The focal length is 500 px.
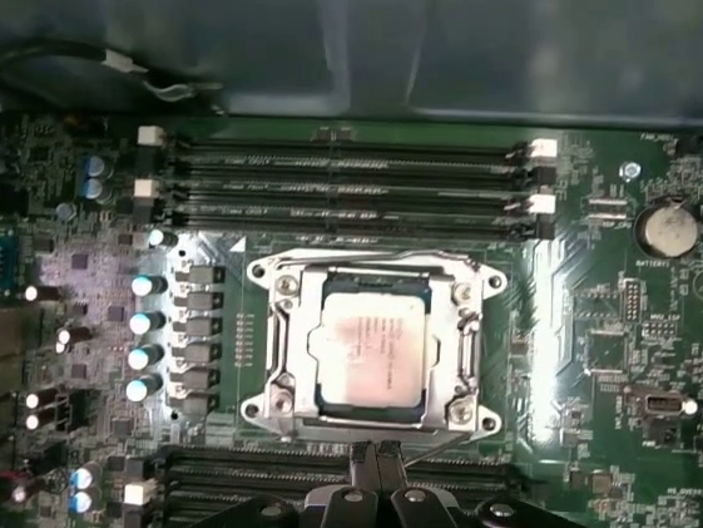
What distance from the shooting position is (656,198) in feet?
0.653

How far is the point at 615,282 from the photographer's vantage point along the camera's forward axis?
0.199m

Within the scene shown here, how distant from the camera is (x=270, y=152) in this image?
20.2 cm

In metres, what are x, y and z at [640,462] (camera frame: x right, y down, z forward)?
(0.115, 0.079, 0.196)

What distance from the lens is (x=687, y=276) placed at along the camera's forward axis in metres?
0.198

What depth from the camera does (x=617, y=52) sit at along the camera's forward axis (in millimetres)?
142

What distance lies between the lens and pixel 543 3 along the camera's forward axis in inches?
4.68

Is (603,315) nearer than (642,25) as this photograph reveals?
No

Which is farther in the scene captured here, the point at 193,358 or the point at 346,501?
the point at 193,358

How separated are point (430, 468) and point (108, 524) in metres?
0.134

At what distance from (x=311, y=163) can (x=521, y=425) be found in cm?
13.5

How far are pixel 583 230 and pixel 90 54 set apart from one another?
188 mm

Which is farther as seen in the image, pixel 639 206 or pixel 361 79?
pixel 639 206

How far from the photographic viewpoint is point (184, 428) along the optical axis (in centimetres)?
20.1

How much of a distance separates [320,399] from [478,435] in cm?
6.4

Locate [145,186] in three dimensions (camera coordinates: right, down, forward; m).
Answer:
(-0.077, -0.029, 0.185)

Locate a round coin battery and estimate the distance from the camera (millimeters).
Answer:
(667, 226), 193 millimeters

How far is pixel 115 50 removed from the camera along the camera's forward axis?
158 millimetres
